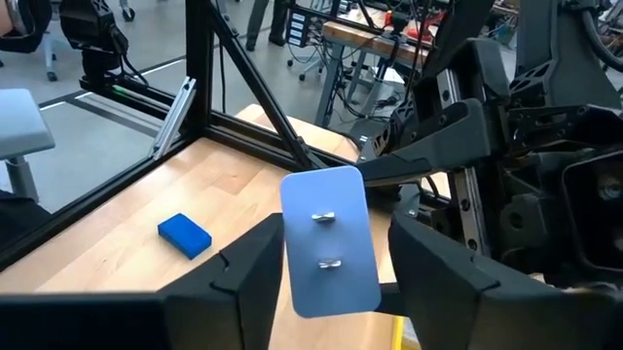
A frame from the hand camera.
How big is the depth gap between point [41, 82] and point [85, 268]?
about 183.1 cm
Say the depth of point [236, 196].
about 48.5 cm
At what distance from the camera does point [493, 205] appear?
about 15.7 cm
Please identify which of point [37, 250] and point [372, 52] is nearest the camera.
point [37, 250]
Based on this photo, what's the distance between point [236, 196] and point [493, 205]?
about 38.8 cm
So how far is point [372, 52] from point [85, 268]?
about 156.7 cm
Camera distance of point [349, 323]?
about 35.8 cm
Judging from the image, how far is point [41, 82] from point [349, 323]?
about 276.3 cm
